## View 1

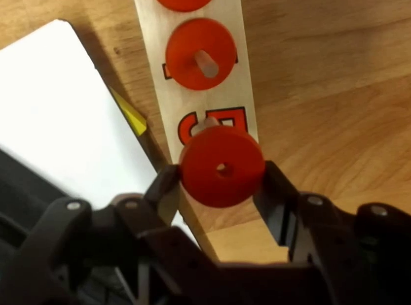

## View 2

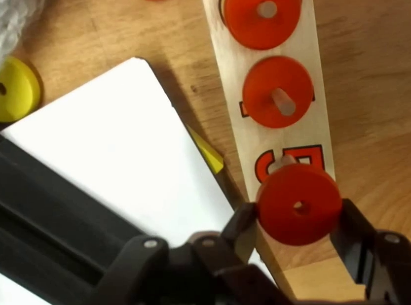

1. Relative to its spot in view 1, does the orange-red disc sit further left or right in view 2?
Right.
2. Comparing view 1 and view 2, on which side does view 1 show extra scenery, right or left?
Right.
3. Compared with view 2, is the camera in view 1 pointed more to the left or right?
Right.
